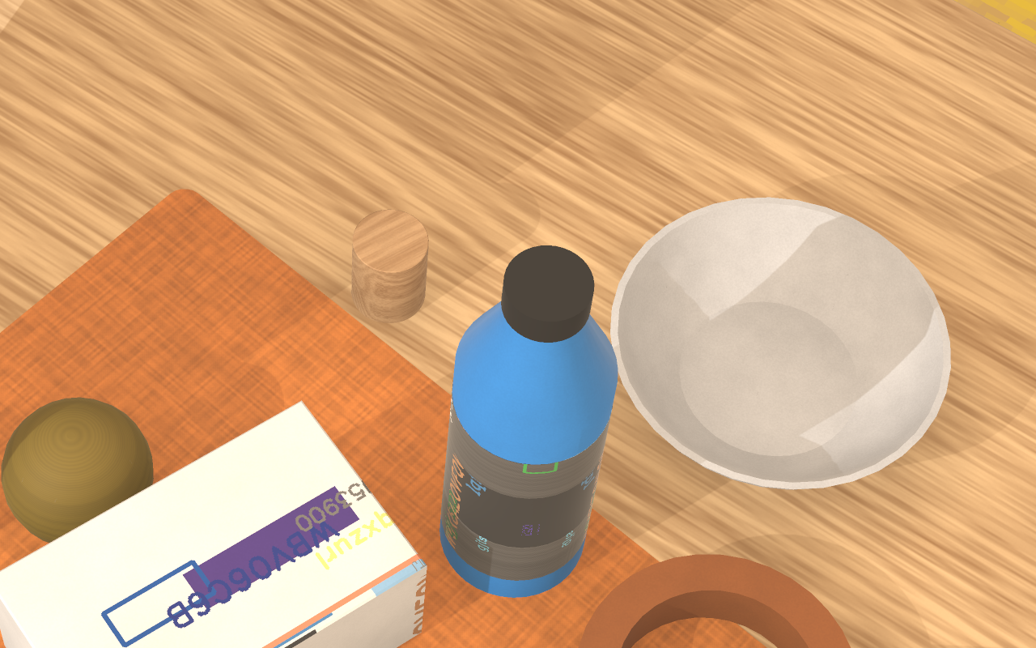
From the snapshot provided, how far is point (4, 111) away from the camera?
102.6 cm

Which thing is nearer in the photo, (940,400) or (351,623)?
(351,623)

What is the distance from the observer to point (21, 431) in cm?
88.9

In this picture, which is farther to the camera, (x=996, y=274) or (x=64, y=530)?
(x=996, y=274)

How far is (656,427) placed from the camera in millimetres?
925

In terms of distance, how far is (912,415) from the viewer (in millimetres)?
947

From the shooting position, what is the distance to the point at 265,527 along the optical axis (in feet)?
2.83

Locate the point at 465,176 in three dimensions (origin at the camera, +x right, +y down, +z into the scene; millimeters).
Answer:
(-22, -63, 1025)

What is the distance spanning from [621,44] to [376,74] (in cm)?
11.1

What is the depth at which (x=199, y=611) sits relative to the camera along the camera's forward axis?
844 mm

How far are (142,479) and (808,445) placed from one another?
266 mm

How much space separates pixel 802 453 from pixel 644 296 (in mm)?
90

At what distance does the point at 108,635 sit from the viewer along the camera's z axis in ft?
2.75

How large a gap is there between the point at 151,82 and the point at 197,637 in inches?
11.75

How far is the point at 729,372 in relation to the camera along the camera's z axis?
97.7 cm

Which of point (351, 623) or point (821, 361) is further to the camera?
point (821, 361)

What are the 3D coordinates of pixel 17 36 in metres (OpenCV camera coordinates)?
(-0.220, -0.126, 1.048)
